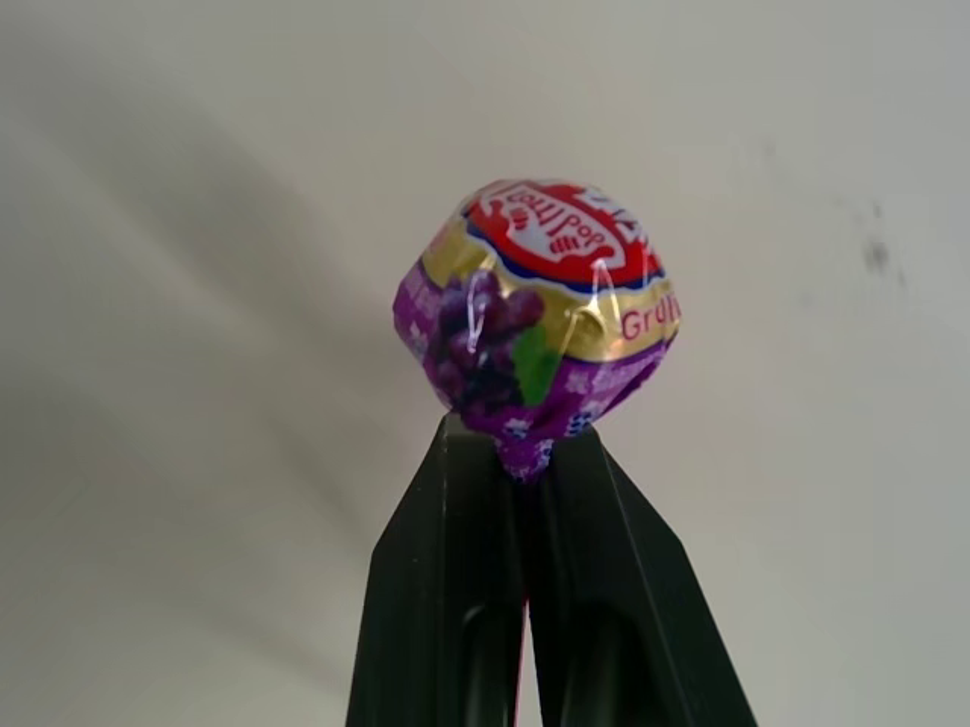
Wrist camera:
<question>need width of the purple lollipop at (534, 309)
Report lengths in inches.</question>
<answer>1.2</answer>
